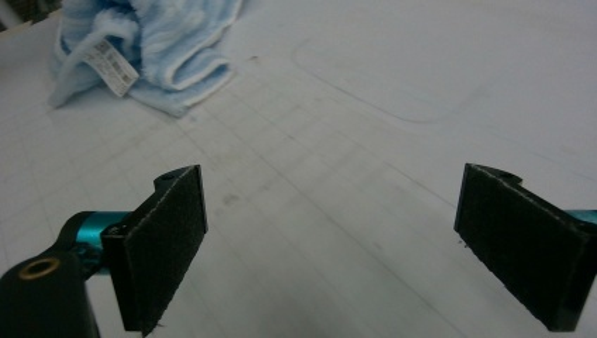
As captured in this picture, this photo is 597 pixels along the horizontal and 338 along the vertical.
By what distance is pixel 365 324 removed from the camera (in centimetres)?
12.5

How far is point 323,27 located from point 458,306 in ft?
0.823

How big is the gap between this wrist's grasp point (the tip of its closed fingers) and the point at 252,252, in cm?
6.1

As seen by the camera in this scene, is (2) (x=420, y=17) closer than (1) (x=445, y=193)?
No

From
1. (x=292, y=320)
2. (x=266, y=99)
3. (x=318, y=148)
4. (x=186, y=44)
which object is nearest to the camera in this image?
(x=292, y=320)

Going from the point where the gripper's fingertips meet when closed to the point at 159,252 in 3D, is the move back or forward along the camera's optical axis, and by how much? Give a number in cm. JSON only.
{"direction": "back", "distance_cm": 4.1}

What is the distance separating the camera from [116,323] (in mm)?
138

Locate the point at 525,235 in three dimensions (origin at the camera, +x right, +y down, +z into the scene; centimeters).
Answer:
(5.3, 1.6, 7.1)

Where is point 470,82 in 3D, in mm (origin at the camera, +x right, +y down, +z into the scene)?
(119, -59, 209)

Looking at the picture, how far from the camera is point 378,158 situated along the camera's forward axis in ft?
0.585

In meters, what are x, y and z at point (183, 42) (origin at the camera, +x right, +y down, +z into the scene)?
(-0.097, -0.107, 0.259)

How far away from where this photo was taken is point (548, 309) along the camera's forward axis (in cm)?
6.6

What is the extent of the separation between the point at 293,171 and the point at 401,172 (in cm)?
6.1

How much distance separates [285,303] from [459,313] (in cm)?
7.2

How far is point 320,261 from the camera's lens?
0.144 m

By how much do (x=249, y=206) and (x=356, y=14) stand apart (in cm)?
22.5

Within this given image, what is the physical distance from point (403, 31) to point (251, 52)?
0.438ft

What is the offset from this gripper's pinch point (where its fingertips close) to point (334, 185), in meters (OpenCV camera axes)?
(0.011, 0.003, 0.058)

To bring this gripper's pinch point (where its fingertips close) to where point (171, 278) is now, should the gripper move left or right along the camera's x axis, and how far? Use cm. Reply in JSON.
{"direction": "left", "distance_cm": 4.0}

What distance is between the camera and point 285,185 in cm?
17.5

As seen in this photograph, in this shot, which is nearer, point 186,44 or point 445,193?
point 445,193

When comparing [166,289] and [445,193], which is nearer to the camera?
[166,289]

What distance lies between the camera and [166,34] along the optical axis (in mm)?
250

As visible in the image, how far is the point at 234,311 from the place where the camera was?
134 mm

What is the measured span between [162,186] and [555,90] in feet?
0.776

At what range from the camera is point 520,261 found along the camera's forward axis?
0.073 meters

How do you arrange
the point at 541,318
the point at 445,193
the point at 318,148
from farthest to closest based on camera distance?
the point at 318,148 → the point at 445,193 → the point at 541,318
